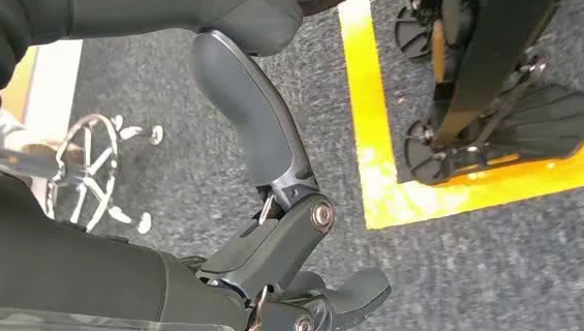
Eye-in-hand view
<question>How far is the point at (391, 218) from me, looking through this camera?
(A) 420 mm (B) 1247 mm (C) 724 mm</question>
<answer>(C)</answer>
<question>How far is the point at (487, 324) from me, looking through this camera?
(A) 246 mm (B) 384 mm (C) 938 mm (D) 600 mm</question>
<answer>(D)</answer>
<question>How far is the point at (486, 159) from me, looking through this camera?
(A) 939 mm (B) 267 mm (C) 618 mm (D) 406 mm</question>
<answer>(C)</answer>
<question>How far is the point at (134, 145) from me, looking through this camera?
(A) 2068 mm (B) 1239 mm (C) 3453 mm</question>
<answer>(B)</answer>
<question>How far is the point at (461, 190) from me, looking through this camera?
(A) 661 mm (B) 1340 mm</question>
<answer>(A)</answer>
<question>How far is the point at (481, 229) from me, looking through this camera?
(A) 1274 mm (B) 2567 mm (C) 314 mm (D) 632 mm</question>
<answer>(D)</answer>
